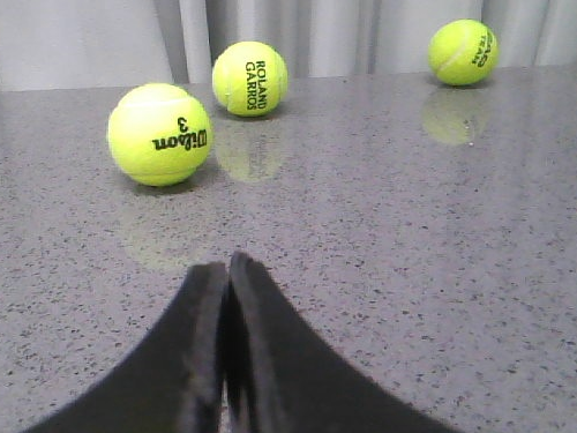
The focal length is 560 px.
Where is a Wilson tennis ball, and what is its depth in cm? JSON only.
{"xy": [159, 129], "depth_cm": 34.6}
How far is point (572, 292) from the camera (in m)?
0.256
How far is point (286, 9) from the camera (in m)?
0.641
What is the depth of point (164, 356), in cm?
8.0
